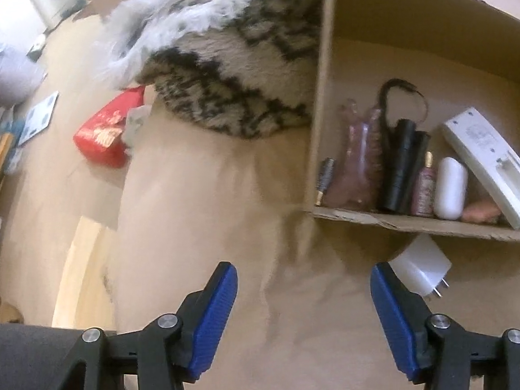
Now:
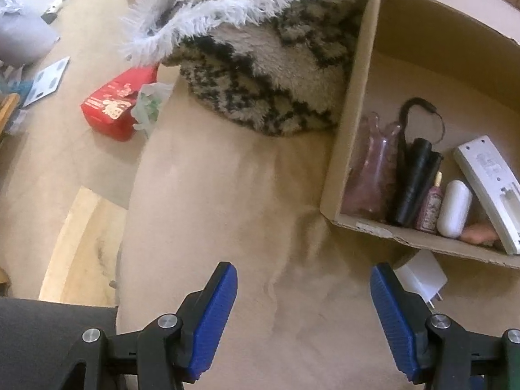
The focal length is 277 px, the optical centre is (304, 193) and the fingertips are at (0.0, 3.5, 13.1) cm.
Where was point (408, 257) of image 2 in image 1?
[406, 244]
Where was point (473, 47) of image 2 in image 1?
[443, 17]
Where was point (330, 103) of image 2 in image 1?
[303, 96]
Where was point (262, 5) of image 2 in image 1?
[222, 9]
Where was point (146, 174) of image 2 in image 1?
[131, 192]
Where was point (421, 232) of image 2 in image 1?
[418, 217]
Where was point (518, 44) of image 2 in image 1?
[490, 6]
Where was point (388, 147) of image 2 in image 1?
[370, 133]
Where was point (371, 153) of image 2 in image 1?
[353, 142]
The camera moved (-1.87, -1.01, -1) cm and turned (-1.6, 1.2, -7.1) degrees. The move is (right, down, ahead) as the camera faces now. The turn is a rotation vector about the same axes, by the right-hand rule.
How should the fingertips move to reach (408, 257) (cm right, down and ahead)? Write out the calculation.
Same point in image 1: (406, 244)
Lens distortion: too large to triangulate
Estimated depth ≈ 22.7 cm
Right of the camera ≈ 9.2 cm
Down from the camera ≈ 5.6 cm
Offset = (right, down, depth) - fingertips = (9.2, 5.6, 22.7) - (0.0, 3.5, 13.1) = (9.2, 2.1, 9.6) cm
Between the fingers? no
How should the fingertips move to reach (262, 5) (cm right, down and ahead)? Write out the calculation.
Same point in image 1: (222, 9)
Lens distortion: too large to triangulate
Estimated depth ≈ 21.1 cm
Right of the camera ≈ -3.9 cm
Down from the camera ≈ -17.4 cm
Offset = (right, down, depth) - fingertips = (-3.9, -17.4, 21.1) - (0.0, 3.5, 13.1) = (-3.9, -20.9, 8.0) cm
Between the fingers? no
